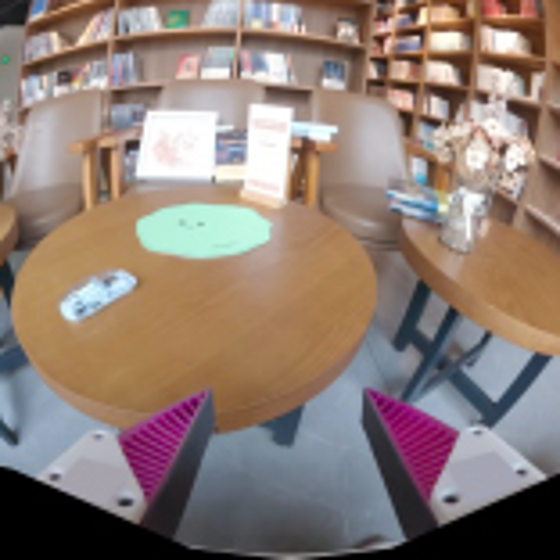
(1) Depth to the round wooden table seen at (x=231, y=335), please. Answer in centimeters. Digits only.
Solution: 34.8
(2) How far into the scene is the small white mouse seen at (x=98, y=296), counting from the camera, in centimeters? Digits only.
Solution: 35.4
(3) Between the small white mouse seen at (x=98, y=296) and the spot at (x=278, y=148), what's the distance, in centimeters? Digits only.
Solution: 44.7
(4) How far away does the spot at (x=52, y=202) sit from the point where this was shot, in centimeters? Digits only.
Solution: 88.0
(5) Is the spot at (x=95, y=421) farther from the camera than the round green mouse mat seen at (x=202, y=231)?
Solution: Yes.
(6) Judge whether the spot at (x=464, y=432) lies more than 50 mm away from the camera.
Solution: Yes.
